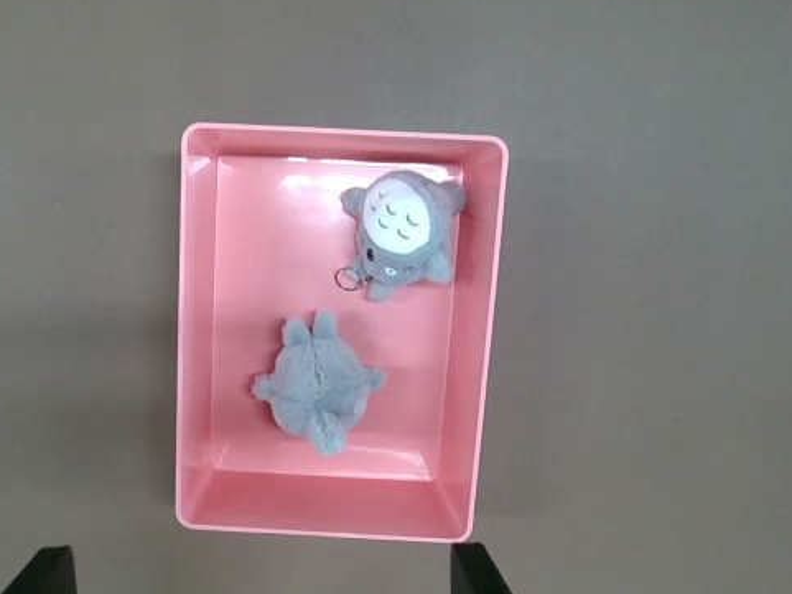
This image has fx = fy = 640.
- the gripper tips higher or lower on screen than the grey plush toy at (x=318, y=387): Lower
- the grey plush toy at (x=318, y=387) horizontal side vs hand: Right
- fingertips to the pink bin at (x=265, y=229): 17 inches
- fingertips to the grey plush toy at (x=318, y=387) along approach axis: 14 inches
